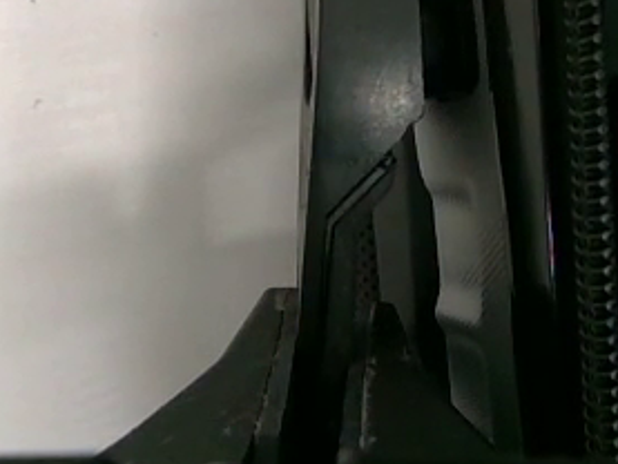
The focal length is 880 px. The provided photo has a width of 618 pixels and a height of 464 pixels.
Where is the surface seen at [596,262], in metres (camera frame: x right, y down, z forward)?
(0.034, 0.004, 0.102)

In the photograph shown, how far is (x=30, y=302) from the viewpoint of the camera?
0.607 feet

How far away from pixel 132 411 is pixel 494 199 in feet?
0.37

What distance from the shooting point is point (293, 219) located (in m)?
0.20

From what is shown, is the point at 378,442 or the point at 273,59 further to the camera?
the point at 273,59

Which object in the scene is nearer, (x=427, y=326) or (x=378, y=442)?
(x=378, y=442)

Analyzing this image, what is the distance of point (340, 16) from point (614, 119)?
0.113 ft

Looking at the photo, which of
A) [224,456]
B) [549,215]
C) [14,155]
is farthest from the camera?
[14,155]

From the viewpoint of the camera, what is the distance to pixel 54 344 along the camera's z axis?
0.19 meters

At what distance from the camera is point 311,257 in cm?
10.7

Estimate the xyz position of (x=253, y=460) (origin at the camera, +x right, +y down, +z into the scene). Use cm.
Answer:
(-0.5, 2.1, 8.1)

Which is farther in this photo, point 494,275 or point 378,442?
point 494,275

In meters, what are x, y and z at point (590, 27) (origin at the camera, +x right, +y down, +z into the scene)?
(0.033, -0.024, 0.100)

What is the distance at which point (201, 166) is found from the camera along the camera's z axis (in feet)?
0.64

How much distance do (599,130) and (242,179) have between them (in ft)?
0.36

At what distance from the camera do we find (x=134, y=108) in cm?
19.0

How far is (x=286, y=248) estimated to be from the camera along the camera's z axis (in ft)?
0.66

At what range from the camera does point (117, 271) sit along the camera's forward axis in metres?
0.19

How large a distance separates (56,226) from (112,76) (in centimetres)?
3.3

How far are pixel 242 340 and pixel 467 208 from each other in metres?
0.04

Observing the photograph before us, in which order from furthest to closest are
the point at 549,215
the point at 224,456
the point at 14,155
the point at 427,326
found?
the point at 14,155 → the point at 427,326 → the point at 549,215 → the point at 224,456

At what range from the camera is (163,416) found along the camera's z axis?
95 millimetres

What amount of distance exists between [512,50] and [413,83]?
1.3cm
